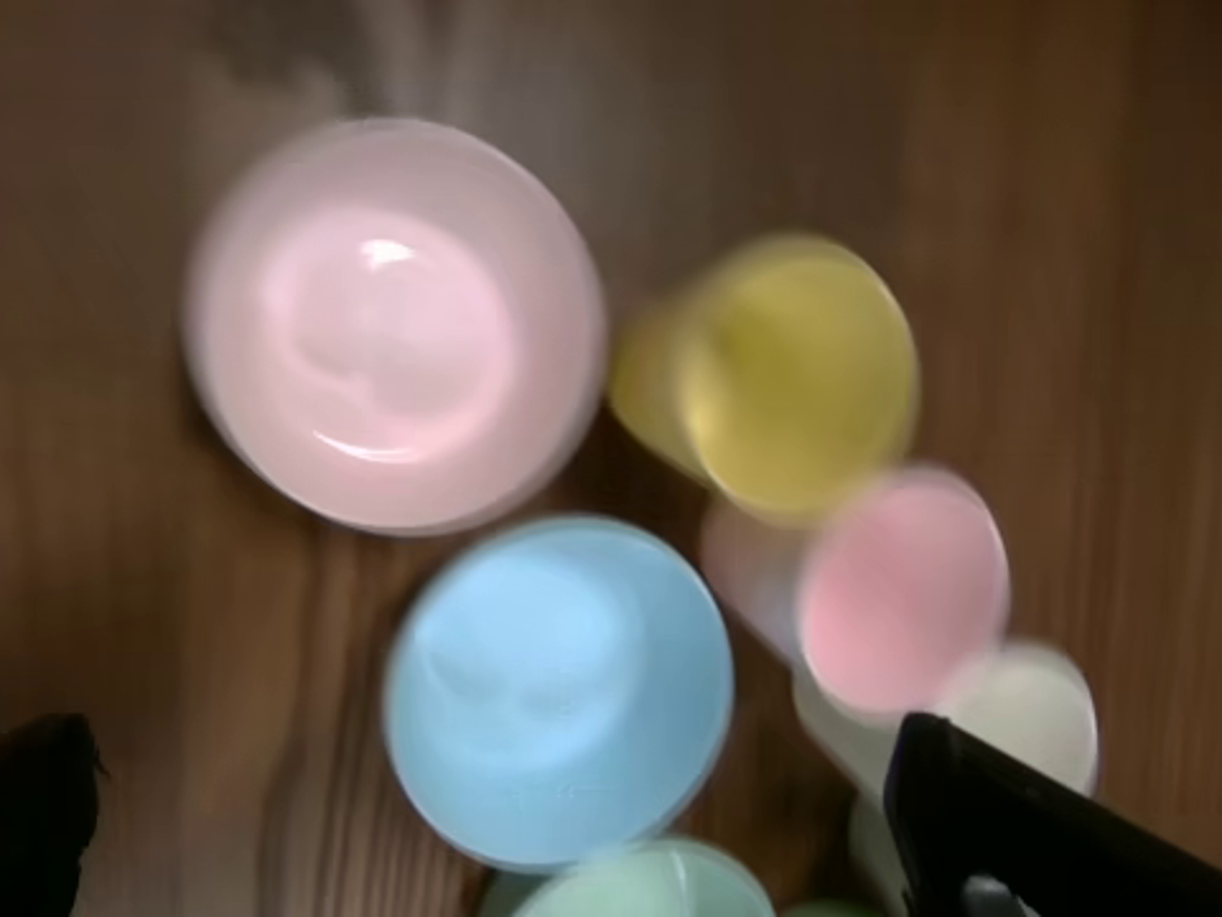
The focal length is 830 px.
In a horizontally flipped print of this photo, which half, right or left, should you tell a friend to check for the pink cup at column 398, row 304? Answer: right
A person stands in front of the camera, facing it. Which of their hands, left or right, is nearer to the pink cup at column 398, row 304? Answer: right
